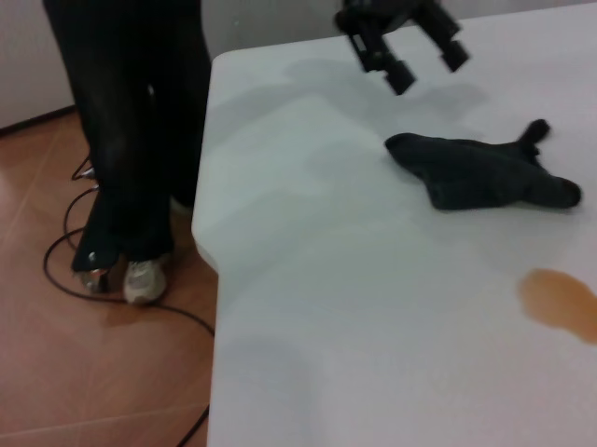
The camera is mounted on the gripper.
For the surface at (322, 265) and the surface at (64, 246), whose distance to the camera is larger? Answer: surface at (64, 246)
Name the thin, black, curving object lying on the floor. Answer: It looks like a black cable.
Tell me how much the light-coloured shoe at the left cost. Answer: I can't tell what the shoe cost from the photo.
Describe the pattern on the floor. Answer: The floor has reddish-brown tiles divided by thin straight lines.
